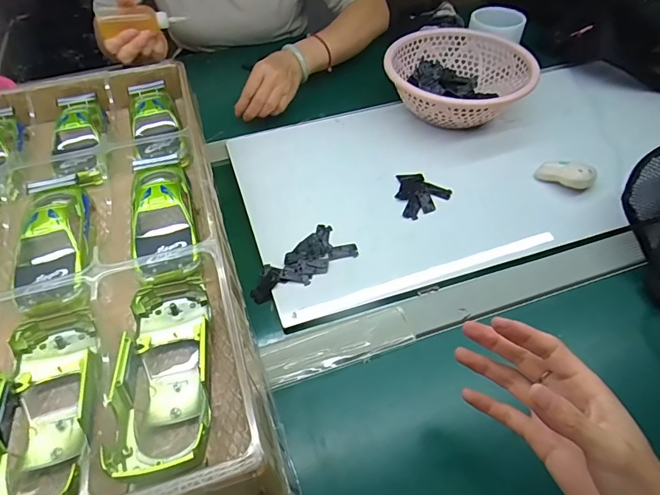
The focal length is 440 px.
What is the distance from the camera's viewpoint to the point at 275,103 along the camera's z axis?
0.628 metres

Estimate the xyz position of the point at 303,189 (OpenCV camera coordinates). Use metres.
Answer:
(-0.035, -0.075, 0.558)

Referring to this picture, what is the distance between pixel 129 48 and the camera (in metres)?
0.570

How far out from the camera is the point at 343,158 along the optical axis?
1.966ft

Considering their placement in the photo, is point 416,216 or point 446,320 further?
point 416,216

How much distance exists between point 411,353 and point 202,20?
2.335 feet

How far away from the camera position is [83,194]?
373 millimetres

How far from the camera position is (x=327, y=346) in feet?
1.380

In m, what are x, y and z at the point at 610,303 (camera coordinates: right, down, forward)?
(0.292, 0.058, 0.467)

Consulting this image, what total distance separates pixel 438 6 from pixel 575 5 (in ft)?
0.767

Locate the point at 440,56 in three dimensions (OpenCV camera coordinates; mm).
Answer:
(177, -308, 706)

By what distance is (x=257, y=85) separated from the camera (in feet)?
2.031

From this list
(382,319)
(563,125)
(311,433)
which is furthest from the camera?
(563,125)

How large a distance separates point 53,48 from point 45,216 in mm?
1624

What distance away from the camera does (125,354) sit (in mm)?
264

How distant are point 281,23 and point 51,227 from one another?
635 millimetres

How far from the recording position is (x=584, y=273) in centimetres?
50.9

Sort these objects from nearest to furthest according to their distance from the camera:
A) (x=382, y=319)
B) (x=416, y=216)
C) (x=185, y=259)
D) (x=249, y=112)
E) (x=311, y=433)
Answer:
(x=185, y=259)
(x=311, y=433)
(x=382, y=319)
(x=416, y=216)
(x=249, y=112)

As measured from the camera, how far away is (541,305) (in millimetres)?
497

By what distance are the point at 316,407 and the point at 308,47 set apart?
1.756ft

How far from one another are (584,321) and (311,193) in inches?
13.26

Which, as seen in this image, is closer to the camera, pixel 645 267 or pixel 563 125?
pixel 645 267

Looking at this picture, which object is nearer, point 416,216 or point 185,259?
point 185,259
